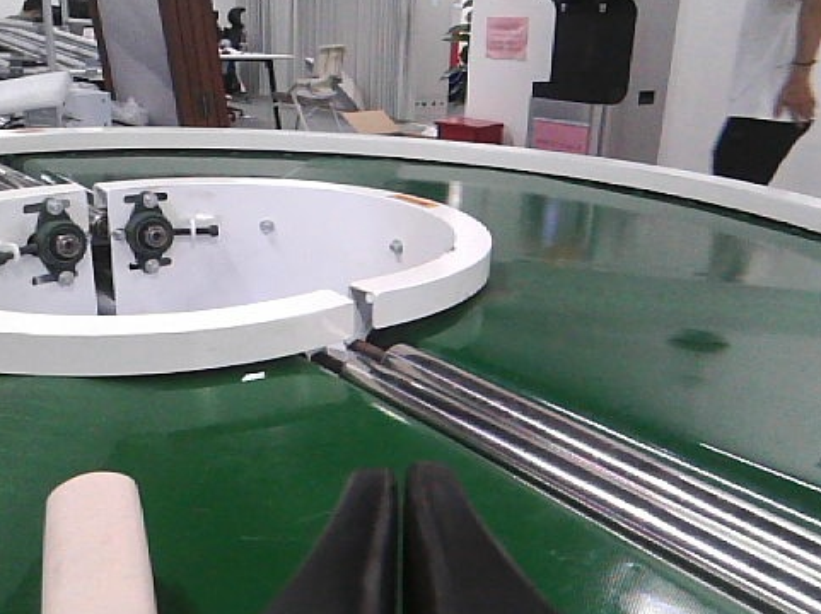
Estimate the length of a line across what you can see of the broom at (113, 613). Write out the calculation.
Real size ≈ 4.0 cm
Edges: (41, 613), (156, 613)
Apparent size = 156 - 41 = 115 px
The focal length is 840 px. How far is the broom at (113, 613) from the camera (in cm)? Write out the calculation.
Depth = focal length · real size / apparent size = 840 · 4.0 / 115 = 29.2 cm
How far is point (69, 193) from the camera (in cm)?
101.9
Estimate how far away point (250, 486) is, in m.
0.474
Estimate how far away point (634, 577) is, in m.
0.411
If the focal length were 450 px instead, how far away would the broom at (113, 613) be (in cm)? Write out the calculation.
Depth = focal length · real size / apparent size = 450 · 4.0 / 115 = 15.7 cm
